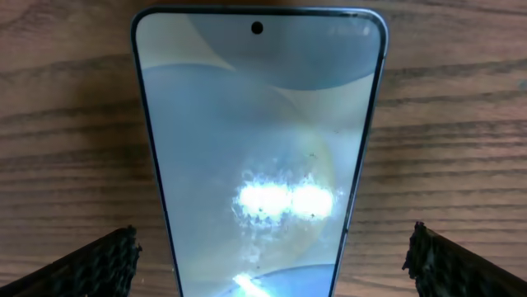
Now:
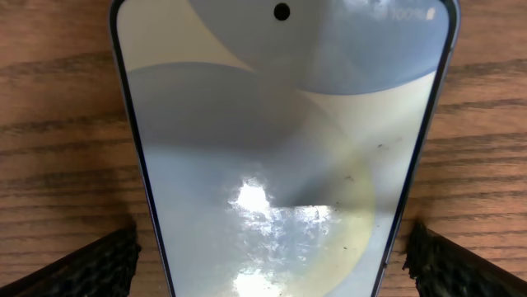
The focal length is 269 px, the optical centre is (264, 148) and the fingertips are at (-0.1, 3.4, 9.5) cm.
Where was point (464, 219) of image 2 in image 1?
[412, 196]
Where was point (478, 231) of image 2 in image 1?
[424, 206]
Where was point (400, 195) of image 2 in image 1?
[354, 170]
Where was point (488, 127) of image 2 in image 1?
[425, 118]
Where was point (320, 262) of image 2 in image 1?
[293, 227]
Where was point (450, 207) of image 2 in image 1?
[401, 185]
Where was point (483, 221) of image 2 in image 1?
[428, 197]
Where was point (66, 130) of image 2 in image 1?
[92, 115]
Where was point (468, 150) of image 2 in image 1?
[411, 137]
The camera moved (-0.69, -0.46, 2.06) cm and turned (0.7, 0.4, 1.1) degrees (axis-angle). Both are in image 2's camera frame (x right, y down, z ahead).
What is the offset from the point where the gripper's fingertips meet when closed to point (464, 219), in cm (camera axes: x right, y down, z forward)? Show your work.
Match in image 1: (412, 196)
Lens distortion: small
Without the rotation = (412, 196) rotated by (-0.7, -0.4, -1.1) degrees = (411, 196)
Parallax in x = 411 - 464 = -53 px
Pixels from centre = 411 - 264 = 147 px
Depth = (focal length * move right - pixels from centre * move ahead) / parallax = (269 * (-0.69) - 147 * 2.06) / (-53) = (-185.61 - 302.82) / (-53) = -488.43 / (-53) = 9.2 cm
Right of the camera = (x - centre x) * depth / focal length = (464 - 264) * 9.2 / 269 = 6.8 cm
Down from the camera = (y - centre y) * depth / focal length = (219 - 148) * 9.2 / 269 = 2.4 cm
From the fingertips = (right, down, depth) - fingertips = (6.8, 2.4, 9.2) - (-0.1, 3.4, 9.5) = (6.9, -1.0, -0.3) cm
Between the fingers? no
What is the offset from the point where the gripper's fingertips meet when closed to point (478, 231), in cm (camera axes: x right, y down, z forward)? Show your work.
Match in image 1: (424, 206)
Lens distortion: small
Without the rotation = (424, 206) rotated by (-0.7, -0.4, -1.1) degrees = (423, 206)
Parallax in x = 423 - 478 = -55 px
Pixels from centre = 423 - 264 = 159 px
Depth = (focal length * move right - pixels from centre * move ahead) / parallax = (269 * (-0.69) - 159 * 2.06) / (-55) = (-185.61 - 327.54) / (-55) = -513.15 / (-55) = 9.3 cm
Right of the camera ~ 7.6 cm
Down from the camera ~ 2.9 cm
From the fingertips = (right, down, depth) - fingertips = (7.6, 2.9, 9.3) - (-0.1, 3.4, 9.5) = (7.7, -0.5, -0.2) cm
Between the fingers? no
